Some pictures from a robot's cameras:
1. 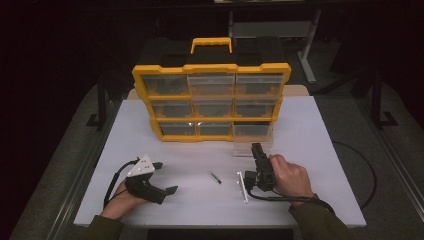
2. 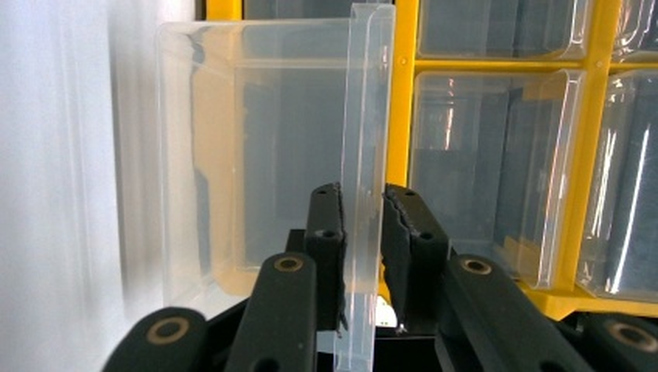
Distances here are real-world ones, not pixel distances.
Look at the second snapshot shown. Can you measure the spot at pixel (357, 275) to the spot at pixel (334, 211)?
About 1.8 centimetres.
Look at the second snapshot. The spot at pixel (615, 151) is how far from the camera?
About 16.6 centimetres.
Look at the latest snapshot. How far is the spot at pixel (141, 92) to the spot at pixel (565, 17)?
About 20.2 centimetres.
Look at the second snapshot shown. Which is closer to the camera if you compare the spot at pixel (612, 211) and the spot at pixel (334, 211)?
The spot at pixel (334, 211).
